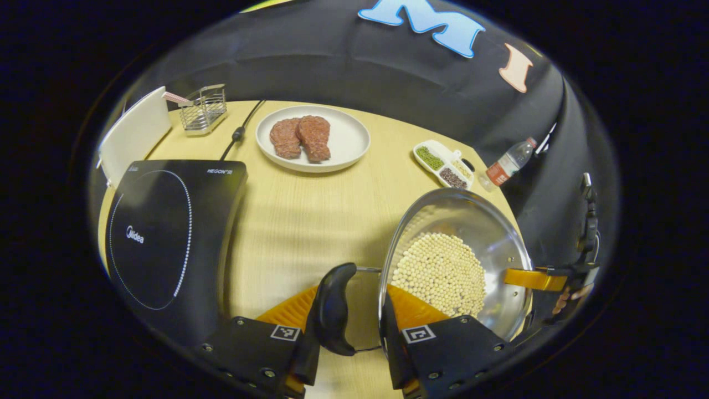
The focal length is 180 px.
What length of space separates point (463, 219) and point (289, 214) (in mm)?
243

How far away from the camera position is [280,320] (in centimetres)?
7.4

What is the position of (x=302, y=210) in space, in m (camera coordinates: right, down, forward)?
(-0.069, 0.010, 0.227)

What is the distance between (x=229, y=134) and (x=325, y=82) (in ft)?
1.019

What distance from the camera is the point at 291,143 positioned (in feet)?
0.878

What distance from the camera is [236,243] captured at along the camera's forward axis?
173mm

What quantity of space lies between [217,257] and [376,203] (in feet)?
0.749

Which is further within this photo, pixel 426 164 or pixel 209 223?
pixel 426 164

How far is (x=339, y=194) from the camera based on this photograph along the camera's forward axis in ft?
0.853

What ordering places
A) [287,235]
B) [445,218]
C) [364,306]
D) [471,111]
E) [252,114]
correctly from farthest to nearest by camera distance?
[471,111] > [252,114] > [445,218] > [287,235] > [364,306]

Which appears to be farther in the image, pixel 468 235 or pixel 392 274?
pixel 468 235

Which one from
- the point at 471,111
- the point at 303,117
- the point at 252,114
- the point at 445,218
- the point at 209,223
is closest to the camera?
the point at 209,223

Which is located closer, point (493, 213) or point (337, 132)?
point (493, 213)

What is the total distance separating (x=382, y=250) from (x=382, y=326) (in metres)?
0.147

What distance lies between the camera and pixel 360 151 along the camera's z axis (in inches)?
12.12

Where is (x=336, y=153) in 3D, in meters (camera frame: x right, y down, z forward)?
(-0.032, -0.100, 0.302)

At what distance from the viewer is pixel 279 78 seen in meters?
0.344

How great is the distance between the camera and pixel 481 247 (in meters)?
0.224

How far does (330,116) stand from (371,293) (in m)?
0.392

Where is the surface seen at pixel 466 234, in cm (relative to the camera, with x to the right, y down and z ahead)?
(17.2, 5.4, 23.0)

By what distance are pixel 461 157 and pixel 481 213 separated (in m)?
0.374

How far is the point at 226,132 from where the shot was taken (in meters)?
0.268

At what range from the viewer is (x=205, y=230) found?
0.410 feet
